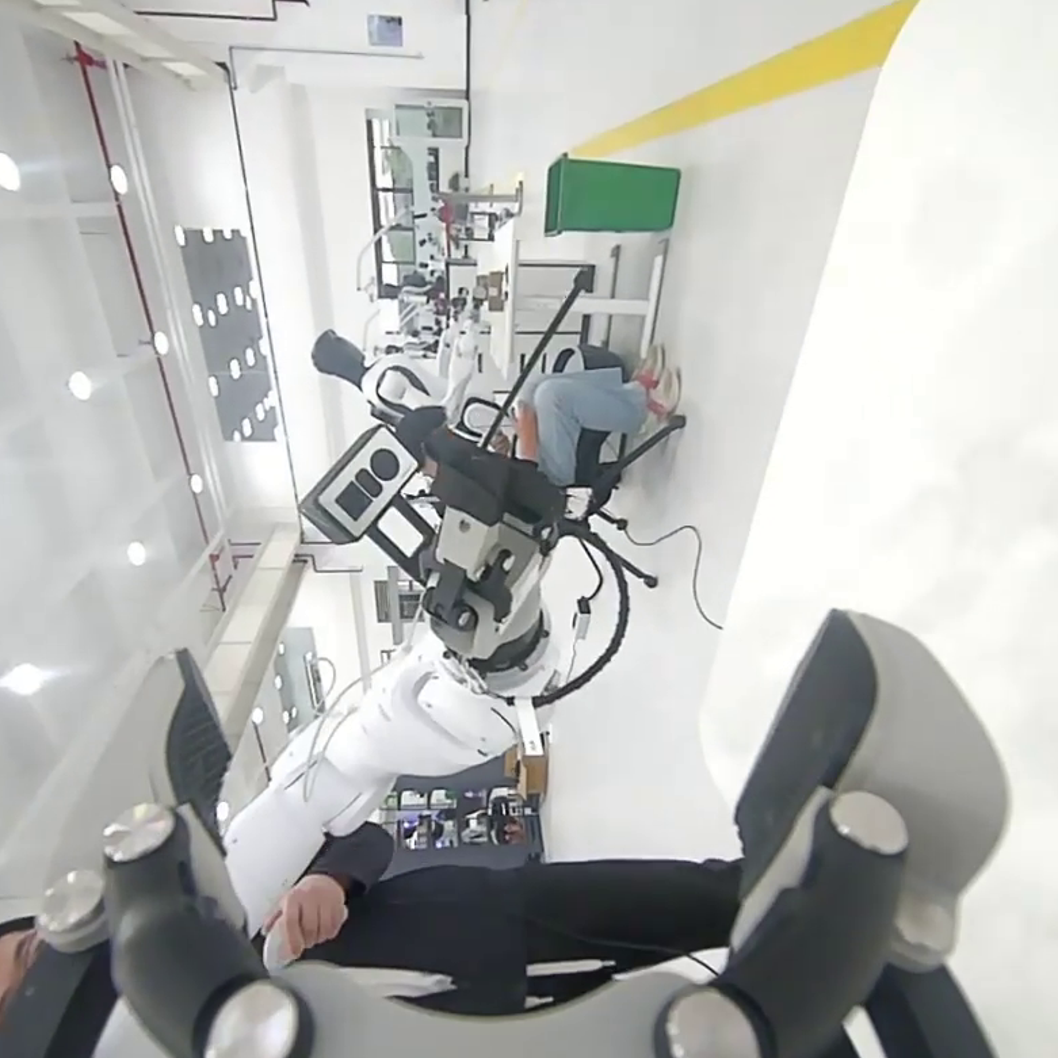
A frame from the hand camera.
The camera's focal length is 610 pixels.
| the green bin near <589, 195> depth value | 221.9 cm |
